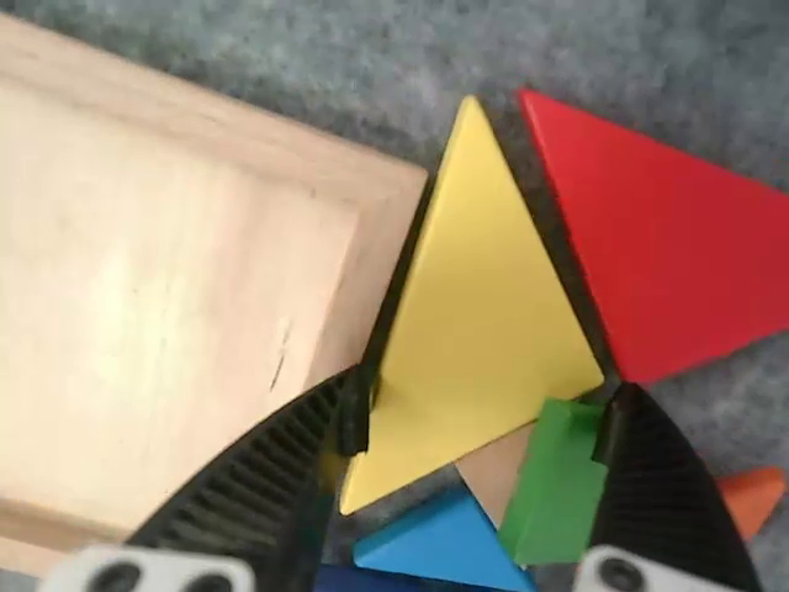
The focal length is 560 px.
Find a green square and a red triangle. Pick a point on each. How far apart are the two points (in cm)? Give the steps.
Green square: pixel (556, 487), depth ≈ 11.8 cm
Red triangle: pixel (654, 259), depth ≈ 11.2 cm
Gap across the image ≈ 5.1 cm
Depth gap = 11.8 - 11.2 = 0.6 cm
Straight-line distance = sqrt(gap across the image^2 + depth gap^2) = sqrt(5.1^2 + 0.6^2) = 5.1 cm
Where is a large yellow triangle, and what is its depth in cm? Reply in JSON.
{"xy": [475, 296], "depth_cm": 11.0}
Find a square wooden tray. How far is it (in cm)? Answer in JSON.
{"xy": [222, 135], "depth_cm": 10.6}
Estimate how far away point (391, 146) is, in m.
0.114
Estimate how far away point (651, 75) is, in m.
0.109
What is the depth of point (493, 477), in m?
0.129
